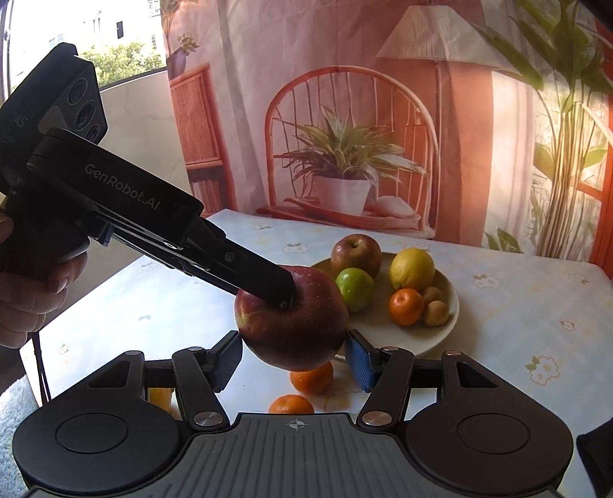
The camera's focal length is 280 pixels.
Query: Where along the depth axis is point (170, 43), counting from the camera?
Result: 23.2 inches
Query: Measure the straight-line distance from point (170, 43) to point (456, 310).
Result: 37.0 inches
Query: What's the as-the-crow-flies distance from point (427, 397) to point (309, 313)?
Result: 6.3 inches
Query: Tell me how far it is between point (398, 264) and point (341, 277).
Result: 2.7 inches
